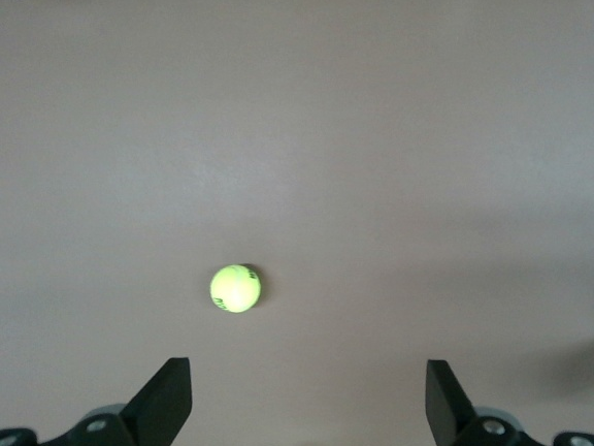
How wide do my fingers need to spread to hold the yellow-green tennis ball? Roughly is fine.
roughly 7 cm

